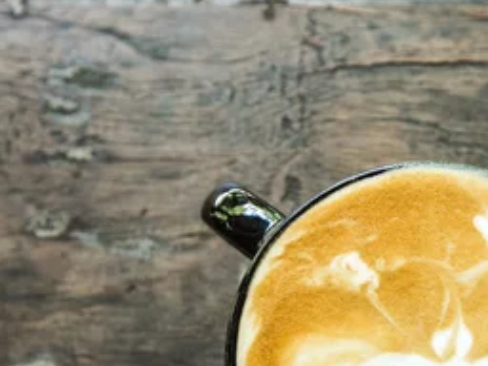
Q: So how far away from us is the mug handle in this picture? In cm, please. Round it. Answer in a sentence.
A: It's 38cm away.
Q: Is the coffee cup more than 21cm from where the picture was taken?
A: yes
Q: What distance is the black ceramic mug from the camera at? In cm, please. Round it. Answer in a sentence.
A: It's 38cm away.
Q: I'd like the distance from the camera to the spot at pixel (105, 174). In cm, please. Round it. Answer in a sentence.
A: It's about 43cm away.
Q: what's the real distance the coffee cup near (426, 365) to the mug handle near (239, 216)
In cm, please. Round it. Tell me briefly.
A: Just about 6cm.
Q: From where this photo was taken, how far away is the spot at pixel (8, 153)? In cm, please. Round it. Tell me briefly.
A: Looks like 43cm.
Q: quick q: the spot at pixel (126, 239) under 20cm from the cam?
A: no
